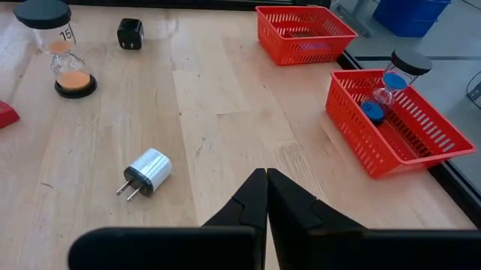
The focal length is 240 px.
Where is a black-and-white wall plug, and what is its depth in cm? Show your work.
Location: (146, 173)
Opposite edges: (131, 164), (156, 189)
Span in the image = sqrt((156 - 131)^2 + (189 - 164)^2) = 35 px
Actual span: about 3.2 cm
Distance = focal length * actual span / span in the image = 240 * 3.2 / 35 = 21.9 cm
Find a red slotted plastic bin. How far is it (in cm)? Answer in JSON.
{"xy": [416, 139], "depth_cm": 32.0}
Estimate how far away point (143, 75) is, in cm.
34.8
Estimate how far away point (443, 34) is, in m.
2.682
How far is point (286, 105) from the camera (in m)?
0.351
